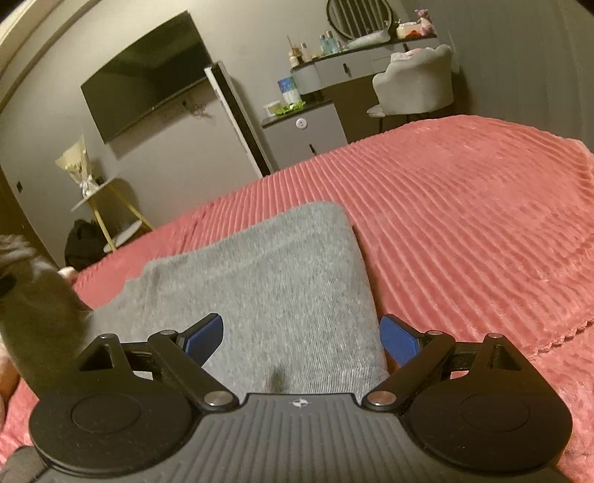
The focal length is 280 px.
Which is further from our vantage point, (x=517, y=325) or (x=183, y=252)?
(x=183, y=252)

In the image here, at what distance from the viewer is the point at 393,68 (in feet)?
3.361

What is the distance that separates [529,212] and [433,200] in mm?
121

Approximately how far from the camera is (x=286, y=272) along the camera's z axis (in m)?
0.240

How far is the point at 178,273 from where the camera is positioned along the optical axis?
0.309 m

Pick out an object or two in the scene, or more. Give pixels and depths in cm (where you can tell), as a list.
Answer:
- grey cabinet (304, 138): 139.1 cm
- wall TV (149, 74): 137.7 cm
- white chair (412, 86): 106.0 cm
- grey knit pants (266, 282)
- small yellow-legged side table (107, 207): 188.7 cm
- blurred grey mass (40, 308)

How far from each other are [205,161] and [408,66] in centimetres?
150.4

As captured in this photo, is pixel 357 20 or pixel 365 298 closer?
pixel 365 298

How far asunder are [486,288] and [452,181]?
0.186 metres

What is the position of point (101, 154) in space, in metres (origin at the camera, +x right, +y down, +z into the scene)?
(-1.680, -0.818, 1.699)

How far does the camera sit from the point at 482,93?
1.031 m

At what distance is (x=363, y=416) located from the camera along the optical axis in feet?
0.167

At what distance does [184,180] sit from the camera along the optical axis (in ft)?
6.299

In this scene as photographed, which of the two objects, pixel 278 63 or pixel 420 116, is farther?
pixel 278 63

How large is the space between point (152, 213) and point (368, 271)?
224.0cm

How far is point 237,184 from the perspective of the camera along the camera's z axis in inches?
77.40

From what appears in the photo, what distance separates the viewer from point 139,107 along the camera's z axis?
149.4cm

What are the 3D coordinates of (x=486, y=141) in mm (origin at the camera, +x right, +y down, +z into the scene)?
(302, -185, 356)
